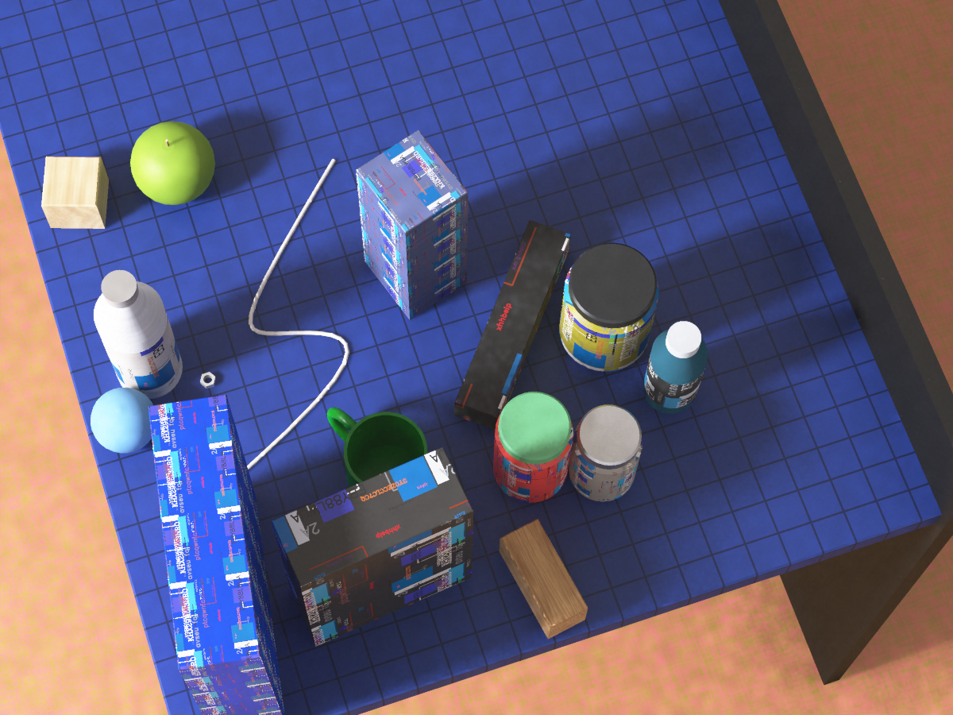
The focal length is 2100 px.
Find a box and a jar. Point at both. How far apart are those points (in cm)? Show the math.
Box: at (512, 324), depth ≈ 193.8 cm
Jar: at (605, 453), depth ≈ 182.1 cm
Offset across the image ≈ 13.8 cm
Depth offset = 193.8 − 182.1 = 11.7 cm
Distance = √(offset across the image² + depth offset²) = √(13.8² + 11.7²) = 18.1 cm
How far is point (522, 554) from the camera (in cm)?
184.9
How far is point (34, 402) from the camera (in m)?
2.66
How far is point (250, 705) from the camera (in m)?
1.74
